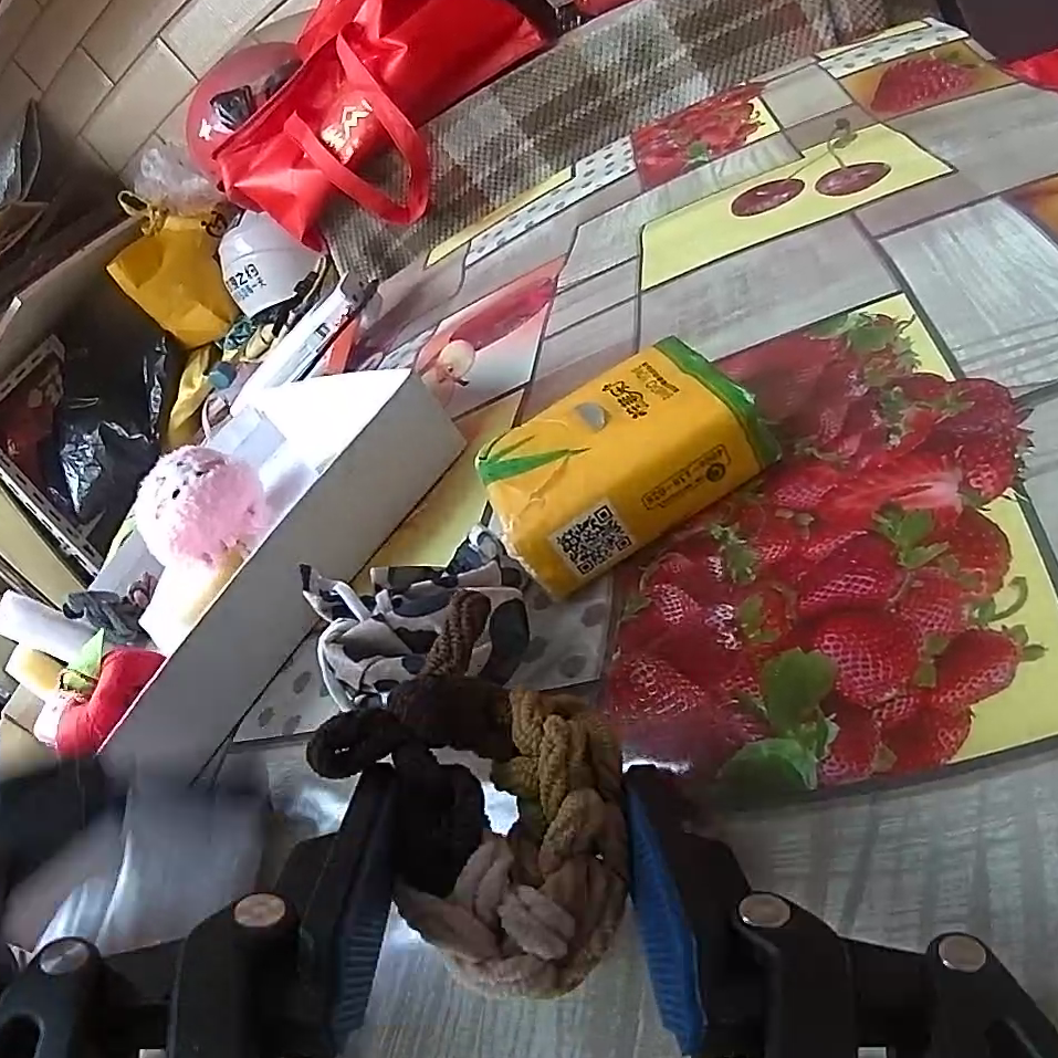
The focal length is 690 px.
> In image coordinates where x increases rightward, what sign, negative or positive, does the horizontal displacement from the yellow tissue pack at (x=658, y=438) to the pink plush toy have?
(A) positive
(B) negative
(B) negative
> If this photo were rotated 90 degrees counterclockwise, would the pink plush toy end up nearer the top or bottom?
(A) top
(B) bottom
(B) bottom
> Dragging both straight at the camera, does the pink plush toy reach it before the yellow tissue pack?
(A) no
(B) yes
(A) no
> Would a stick that only spans the distance from the camera to the pink plush toy be long enough to touch the yellow tissue pack from the camera?
(A) no
(B) yes
(B) yes
